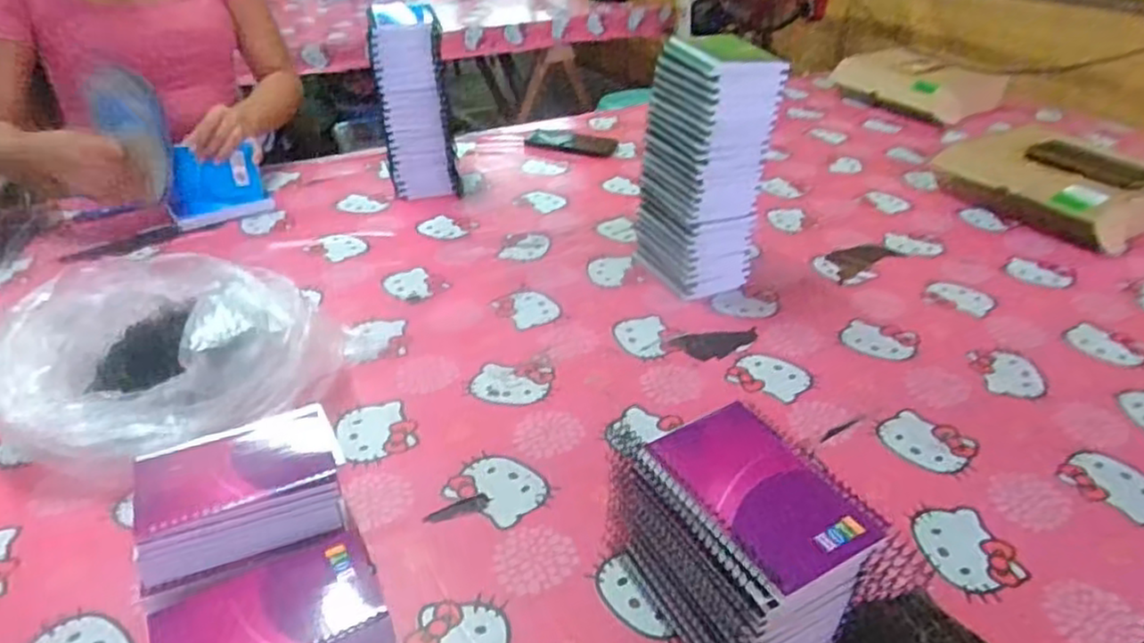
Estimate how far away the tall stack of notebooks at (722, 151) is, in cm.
84.6
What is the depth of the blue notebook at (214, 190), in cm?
101.8
